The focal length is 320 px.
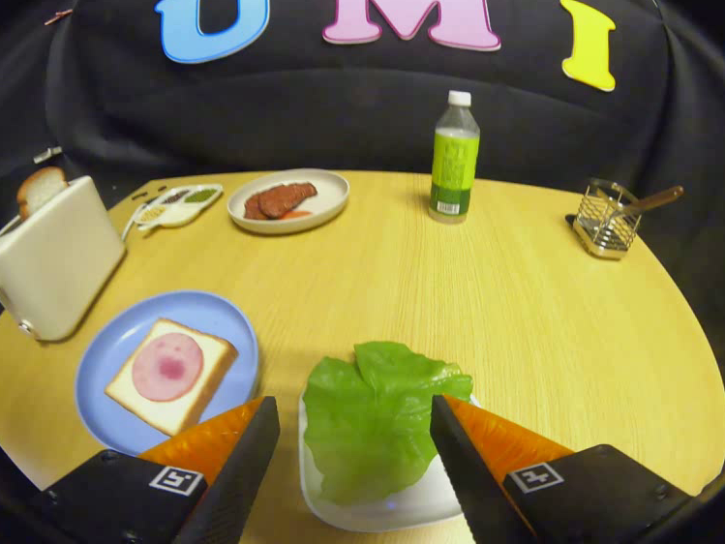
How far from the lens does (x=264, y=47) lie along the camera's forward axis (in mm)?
475

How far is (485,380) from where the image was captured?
0.242 m

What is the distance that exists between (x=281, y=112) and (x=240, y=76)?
144mm

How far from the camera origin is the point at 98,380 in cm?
20.6

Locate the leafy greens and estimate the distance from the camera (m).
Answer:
(375, 419), 0.197 m

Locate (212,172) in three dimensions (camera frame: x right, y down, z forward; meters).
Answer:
(-0.384, -0.294, 0.715)

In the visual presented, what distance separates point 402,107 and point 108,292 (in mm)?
640

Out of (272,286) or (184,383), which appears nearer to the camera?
(184,383)

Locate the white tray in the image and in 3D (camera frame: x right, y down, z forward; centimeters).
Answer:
(380, 511), at (1.3, 18.0, 15.0)

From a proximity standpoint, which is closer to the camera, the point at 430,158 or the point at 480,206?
the point at 480,206

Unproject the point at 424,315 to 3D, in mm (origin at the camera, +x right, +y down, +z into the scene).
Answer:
(62, 49, 309)

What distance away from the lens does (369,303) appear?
12.74 inches

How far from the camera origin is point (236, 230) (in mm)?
452

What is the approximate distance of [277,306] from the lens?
0.322m

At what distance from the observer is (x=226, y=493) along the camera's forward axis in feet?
0.211

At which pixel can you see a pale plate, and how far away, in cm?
(288, 202), 47.9 cm

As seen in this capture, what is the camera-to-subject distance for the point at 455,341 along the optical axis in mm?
279

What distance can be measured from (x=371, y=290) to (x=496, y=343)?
0.472 ft

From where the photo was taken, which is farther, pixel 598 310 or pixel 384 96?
pixel 384 96

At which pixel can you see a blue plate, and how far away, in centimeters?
(120,352), 24.3 centimeters

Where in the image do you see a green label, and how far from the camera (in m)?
[454, 160], 0.378 m

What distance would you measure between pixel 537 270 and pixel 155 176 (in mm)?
958

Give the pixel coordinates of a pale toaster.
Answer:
[51,260]
